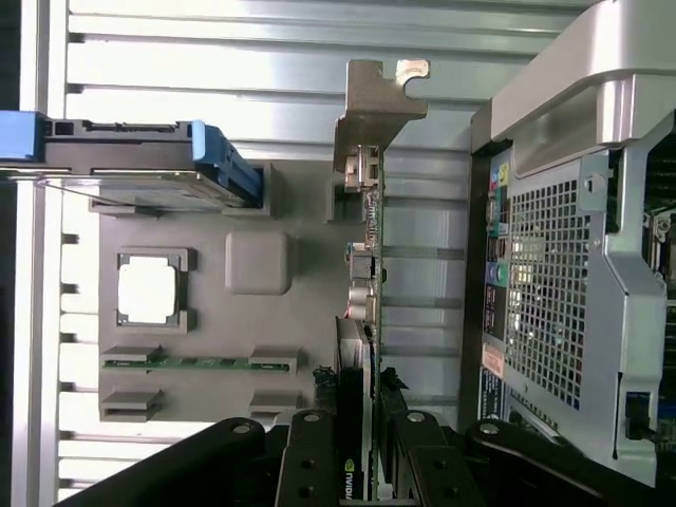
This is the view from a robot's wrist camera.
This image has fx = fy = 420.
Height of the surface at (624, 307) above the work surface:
16.9 centimetres.
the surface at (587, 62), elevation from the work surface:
16.0 centimetres.
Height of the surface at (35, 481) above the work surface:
0.0 centimetres.
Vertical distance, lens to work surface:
33.4 centimetres.
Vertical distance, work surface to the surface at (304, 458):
24.7 centimetres.
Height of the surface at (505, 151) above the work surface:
4.4 centimetres.
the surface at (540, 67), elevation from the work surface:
12.1 centimetres.
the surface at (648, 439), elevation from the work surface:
16.9 centimetres.
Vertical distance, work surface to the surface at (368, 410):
19.9 centimetres.
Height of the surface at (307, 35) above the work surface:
0.0 centimetres.
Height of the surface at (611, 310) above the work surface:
16.2 centimetres.
